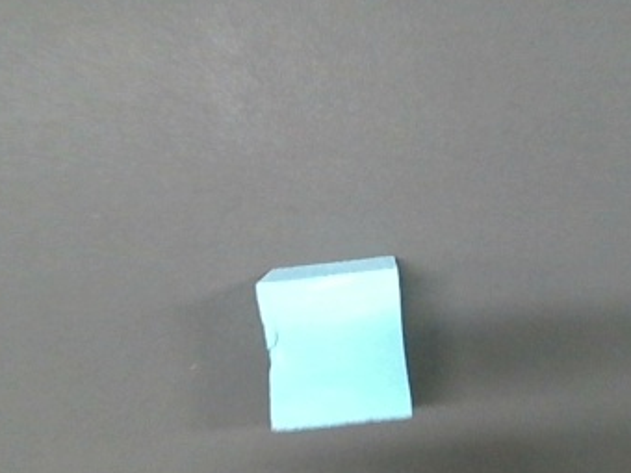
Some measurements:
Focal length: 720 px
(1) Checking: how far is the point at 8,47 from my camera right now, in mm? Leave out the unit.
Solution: 352
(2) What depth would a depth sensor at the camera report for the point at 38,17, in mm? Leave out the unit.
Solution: 351
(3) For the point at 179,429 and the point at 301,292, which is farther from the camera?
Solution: point at 179,429
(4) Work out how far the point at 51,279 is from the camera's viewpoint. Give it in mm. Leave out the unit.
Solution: 356
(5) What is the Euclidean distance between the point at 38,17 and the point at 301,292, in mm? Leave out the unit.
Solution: 186
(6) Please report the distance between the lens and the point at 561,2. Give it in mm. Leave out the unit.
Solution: 333
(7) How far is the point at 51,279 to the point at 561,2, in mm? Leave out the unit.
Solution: 274
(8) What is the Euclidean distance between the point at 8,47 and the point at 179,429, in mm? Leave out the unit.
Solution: 200
